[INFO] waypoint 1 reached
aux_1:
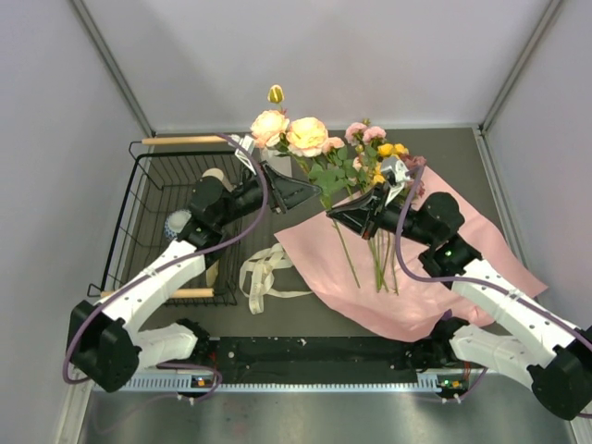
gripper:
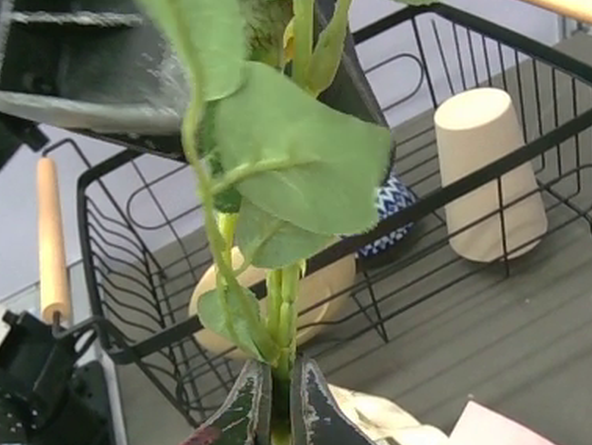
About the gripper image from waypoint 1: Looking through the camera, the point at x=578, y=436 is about 418mm away.
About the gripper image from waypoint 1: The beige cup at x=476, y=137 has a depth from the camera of 478mm.
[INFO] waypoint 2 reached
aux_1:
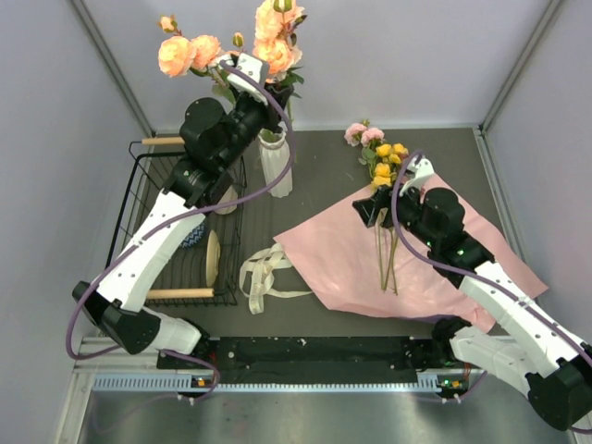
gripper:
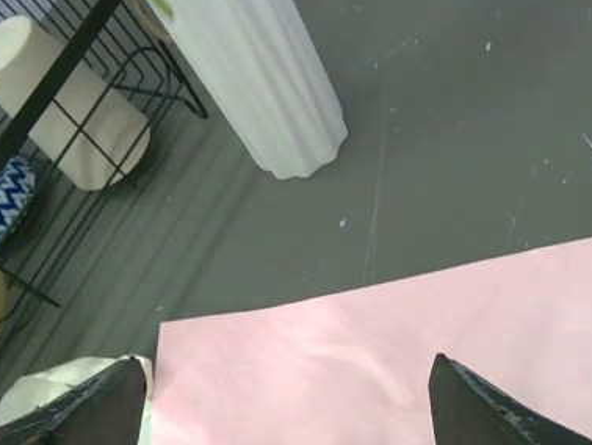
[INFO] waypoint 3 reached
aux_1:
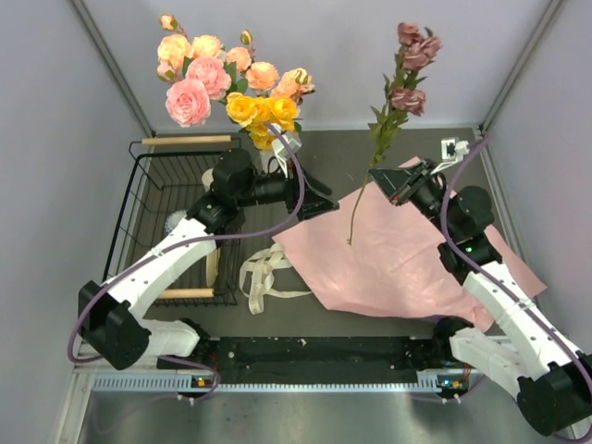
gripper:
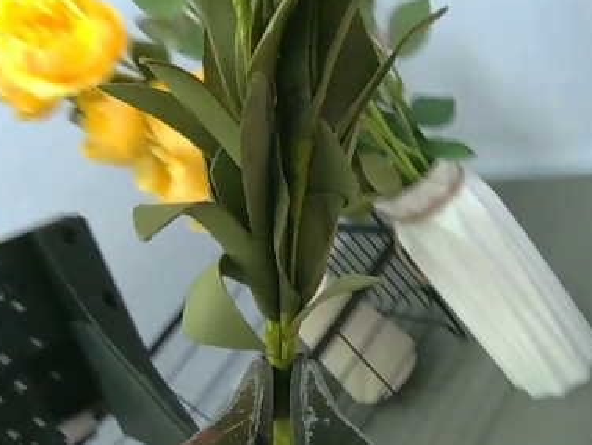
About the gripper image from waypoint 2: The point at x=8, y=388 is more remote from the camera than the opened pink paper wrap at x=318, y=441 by 119mm.
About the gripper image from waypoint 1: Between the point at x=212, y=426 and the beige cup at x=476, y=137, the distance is 421mm.
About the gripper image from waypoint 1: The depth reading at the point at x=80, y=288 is 759mm.
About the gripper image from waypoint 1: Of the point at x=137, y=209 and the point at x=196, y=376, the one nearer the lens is the point at x=196, y=376.
